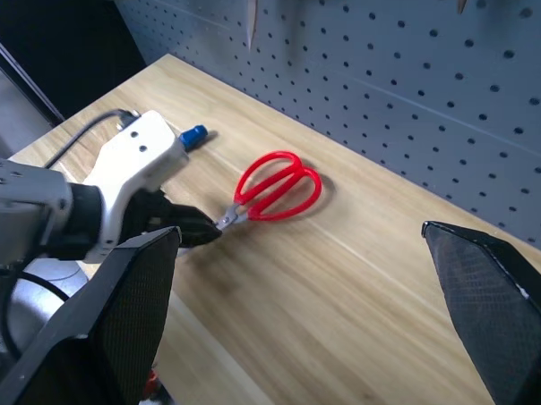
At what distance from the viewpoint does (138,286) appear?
77mm

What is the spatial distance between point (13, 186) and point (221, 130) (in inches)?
10.49

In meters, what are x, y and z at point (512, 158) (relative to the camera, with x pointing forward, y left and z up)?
(0.257, -0.178, 0.032)

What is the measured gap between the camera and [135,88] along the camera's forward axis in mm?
546

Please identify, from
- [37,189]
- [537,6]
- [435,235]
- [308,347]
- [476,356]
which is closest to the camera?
[476,356]

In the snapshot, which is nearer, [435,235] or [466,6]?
[435,235]

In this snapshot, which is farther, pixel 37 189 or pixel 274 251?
pixel 274 251

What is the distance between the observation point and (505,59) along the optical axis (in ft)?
0.699

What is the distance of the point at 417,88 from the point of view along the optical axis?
0.900 ft

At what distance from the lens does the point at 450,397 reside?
0.252 metres

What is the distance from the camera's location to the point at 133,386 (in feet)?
0.237

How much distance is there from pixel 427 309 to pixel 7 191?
1.021ft

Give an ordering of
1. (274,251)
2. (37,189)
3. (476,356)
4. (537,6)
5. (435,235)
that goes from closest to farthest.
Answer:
(476,356) → (435,235) → (537,6) → (37,189) → (274,251)

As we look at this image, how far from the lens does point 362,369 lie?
0.271 metres

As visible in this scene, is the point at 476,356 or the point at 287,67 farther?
the point at 287,67

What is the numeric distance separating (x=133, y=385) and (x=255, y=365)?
0.759 feet

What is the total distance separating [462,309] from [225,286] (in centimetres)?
26.1

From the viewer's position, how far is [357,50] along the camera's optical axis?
29.0 cm

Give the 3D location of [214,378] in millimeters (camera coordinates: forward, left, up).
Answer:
(281, 45, -142)

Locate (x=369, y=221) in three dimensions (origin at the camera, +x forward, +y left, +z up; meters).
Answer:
(0.340, -0.095, -0.018)

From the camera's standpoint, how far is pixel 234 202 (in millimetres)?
366

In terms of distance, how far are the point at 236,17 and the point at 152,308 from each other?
373 millimetres

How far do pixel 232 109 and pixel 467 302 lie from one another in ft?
1.391
